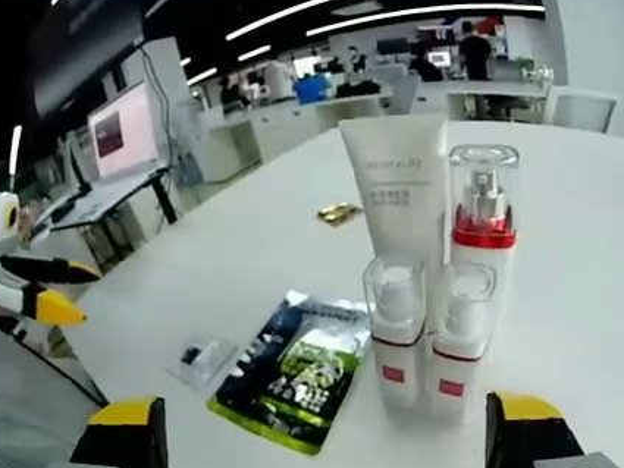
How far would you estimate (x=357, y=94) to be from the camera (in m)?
2.537

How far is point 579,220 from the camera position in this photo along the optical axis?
1.066 feet

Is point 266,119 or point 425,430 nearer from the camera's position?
point 425,430

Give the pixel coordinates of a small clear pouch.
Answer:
(204, 357)

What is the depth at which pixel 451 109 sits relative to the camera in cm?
219.7

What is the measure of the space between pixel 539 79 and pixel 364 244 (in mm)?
3767

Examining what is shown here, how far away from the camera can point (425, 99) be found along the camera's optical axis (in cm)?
206.7

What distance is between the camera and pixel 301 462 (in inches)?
6.94

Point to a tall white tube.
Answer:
(395, 188)

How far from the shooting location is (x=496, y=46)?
10.752ft

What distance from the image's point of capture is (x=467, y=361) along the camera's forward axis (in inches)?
5.26

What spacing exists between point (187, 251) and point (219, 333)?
26.7 centimetres

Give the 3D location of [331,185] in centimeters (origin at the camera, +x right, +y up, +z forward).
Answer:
(3.9, 10.2, 64.8)

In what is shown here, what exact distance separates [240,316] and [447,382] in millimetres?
254

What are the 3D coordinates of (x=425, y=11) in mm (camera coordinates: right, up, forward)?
(1794, 3780, 3955)

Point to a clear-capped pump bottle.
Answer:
[483, 210]

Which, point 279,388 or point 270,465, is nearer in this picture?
point 270,465

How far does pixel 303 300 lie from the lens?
338 mm

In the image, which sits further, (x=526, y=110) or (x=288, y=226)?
(x=526, y=110)

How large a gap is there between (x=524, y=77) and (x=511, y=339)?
3808 mm
